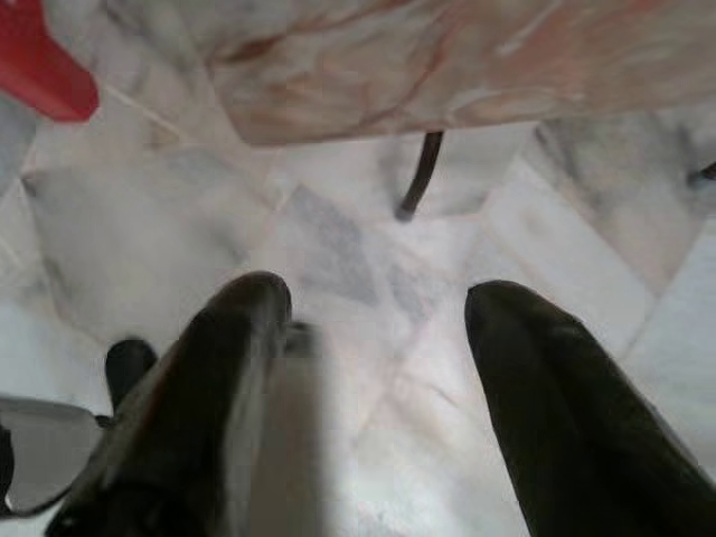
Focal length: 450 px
how far away is the spot at pixel (338,256) from the camera in this shot
It's 66.1 centimetres away.
how far away is the spot at pixel (545,339) from the camera in this shot
It's 7.1 centimetres away.
how far away is the spot at pixel (368,430) from the camera in this shot
It's 66.2 centimetres away.
